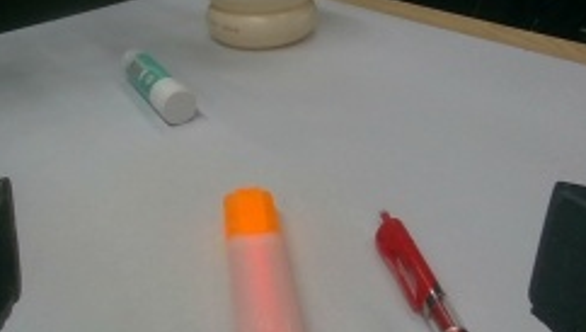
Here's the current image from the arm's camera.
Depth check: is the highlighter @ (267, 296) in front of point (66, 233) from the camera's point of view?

yes

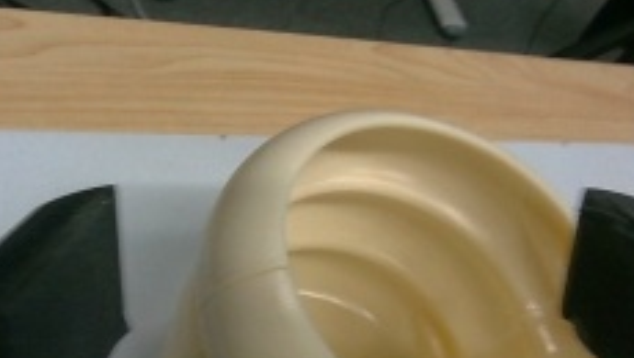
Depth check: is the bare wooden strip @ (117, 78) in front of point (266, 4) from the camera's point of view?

yes

